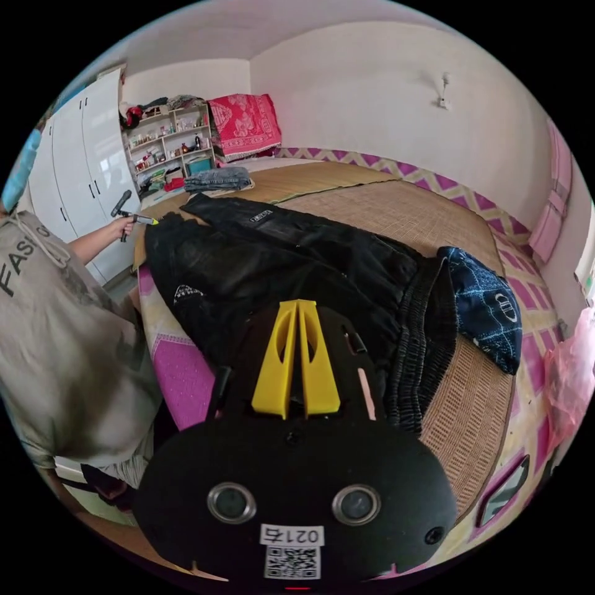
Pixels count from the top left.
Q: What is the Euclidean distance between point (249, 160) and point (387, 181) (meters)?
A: Close to 2.620 meters.
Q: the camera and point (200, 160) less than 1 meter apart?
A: No.
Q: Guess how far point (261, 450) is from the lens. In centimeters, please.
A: Estimated at 4.2 centimeters.
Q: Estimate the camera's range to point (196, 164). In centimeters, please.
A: Looks like 229.1 centimeters.
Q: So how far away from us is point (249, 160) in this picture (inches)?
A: I'd say 100.8 inches.
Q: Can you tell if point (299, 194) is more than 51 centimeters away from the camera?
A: Yes.
